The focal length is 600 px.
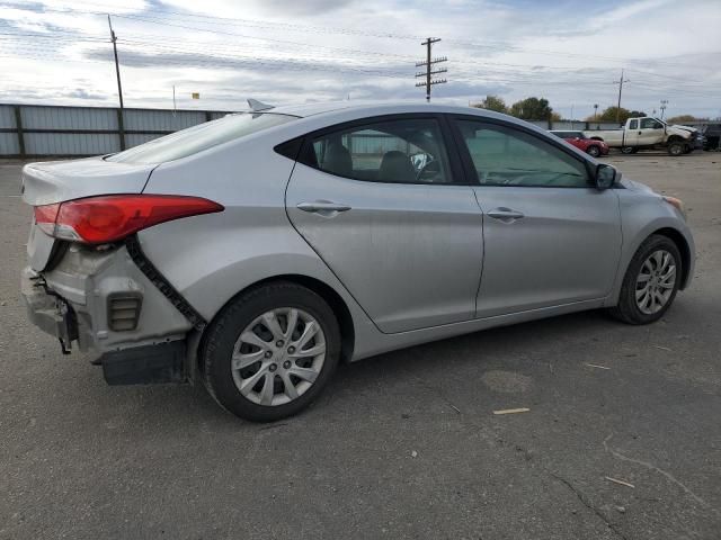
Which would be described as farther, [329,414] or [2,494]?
[329,414]

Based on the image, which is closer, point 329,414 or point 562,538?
point 562,538

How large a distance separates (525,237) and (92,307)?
2.49m

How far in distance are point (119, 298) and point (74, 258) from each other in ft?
1.03

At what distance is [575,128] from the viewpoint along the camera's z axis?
46.0 m

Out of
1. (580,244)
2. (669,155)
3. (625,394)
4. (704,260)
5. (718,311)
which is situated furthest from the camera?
(669,155)

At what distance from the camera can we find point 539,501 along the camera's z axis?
2.44m

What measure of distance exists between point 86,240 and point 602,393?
2.83 metres

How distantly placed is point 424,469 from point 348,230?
122cm

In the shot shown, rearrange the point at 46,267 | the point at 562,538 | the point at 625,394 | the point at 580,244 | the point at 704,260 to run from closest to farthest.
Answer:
the point at 562,538
the point at 46,267
the point at 625,394
the point at 580,244
the point at 704,260

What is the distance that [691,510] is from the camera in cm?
238

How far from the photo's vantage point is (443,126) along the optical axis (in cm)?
359

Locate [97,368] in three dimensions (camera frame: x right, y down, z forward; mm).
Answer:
(-1620, 607, 3693)

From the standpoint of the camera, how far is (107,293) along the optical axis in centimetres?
260

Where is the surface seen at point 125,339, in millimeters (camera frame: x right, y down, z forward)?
(-1055, 311, 2693)

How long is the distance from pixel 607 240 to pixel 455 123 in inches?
56.3

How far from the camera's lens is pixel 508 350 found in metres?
4.09

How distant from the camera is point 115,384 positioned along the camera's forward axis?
2719mm

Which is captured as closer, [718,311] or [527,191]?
[527,191]

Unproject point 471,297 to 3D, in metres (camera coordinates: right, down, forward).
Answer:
(0.67, 0.17, 3.63)

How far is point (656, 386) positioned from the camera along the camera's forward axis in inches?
139

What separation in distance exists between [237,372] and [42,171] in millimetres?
1439

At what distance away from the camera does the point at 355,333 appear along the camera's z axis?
3.26 meters
